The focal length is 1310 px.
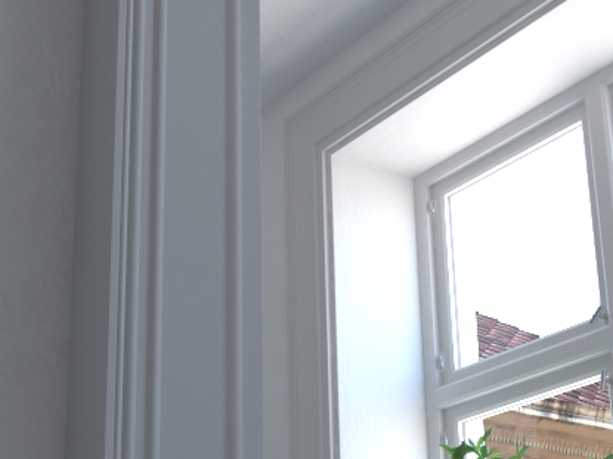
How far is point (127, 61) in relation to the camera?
76cm

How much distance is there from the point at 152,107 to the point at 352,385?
107 inches

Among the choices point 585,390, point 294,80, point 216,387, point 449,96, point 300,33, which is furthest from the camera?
point 294,80

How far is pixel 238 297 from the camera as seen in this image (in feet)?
2.47

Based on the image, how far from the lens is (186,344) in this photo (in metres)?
0.72

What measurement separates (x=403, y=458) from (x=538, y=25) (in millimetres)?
1162

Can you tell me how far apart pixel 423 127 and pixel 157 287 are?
287 centimetres

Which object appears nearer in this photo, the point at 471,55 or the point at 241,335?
the point at 241,335

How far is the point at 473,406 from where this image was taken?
3.46 metres

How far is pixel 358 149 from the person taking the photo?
3661 mm

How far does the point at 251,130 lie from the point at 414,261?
2943mm

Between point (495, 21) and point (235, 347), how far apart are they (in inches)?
99.8

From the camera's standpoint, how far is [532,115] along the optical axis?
348 cm

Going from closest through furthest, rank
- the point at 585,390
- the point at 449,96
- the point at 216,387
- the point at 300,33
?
the point at 216,387, the point at 585,390, the point at 449,96, the point at 300,33

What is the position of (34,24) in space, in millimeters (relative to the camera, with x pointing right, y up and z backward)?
(-166, 125, -797)

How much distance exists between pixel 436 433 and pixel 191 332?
9.39 feet

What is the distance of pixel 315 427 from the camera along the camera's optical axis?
3420mm

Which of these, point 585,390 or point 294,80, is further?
point 294,80

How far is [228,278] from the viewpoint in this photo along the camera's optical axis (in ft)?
2.48

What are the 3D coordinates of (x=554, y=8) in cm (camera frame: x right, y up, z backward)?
(55, 50, -304)

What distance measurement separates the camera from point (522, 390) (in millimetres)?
3323

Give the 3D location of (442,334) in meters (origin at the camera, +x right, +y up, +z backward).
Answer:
(0.37, -0.29, -3.63)

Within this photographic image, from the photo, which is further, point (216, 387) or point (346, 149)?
point (346, 149)
